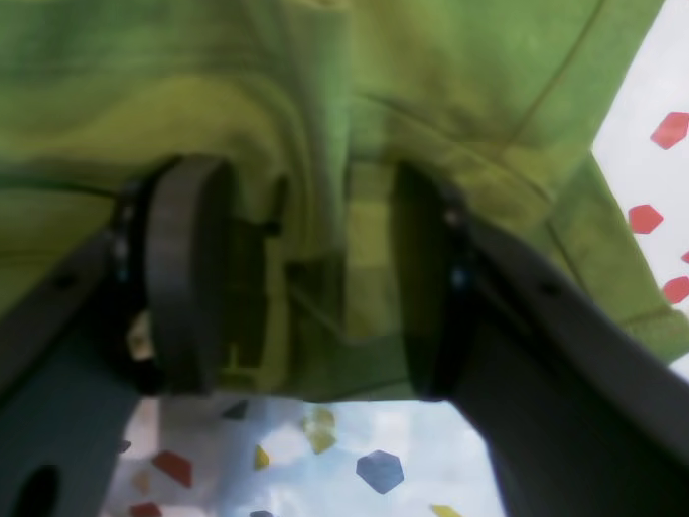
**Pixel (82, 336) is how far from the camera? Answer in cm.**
Roughly 7.6 centimeters.

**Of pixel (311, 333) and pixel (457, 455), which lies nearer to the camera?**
Pixel (311, 333).

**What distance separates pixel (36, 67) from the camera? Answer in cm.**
Roughly 12.2 centimeters.

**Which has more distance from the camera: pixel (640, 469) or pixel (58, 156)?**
Pixel (58, 156).

